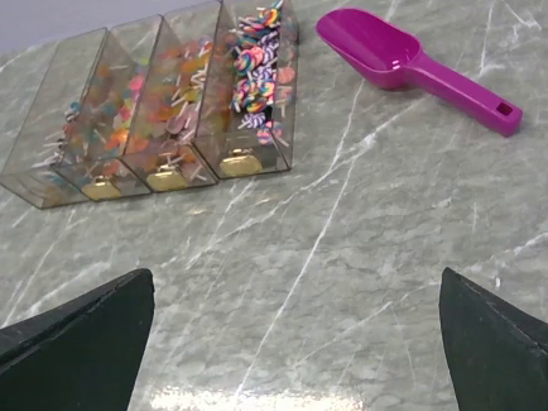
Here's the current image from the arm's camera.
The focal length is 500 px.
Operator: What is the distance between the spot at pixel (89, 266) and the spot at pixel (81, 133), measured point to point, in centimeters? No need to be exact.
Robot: 19 centimeters
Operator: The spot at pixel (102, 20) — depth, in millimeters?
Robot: 765 millimeters
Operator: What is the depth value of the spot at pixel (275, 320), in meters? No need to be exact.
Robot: 0.42 meters
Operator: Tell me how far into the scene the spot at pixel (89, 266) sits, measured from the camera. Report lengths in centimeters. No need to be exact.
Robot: 53 centimeters
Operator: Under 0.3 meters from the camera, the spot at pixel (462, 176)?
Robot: no
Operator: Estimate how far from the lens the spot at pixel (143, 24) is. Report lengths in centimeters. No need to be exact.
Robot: 74 centimeters
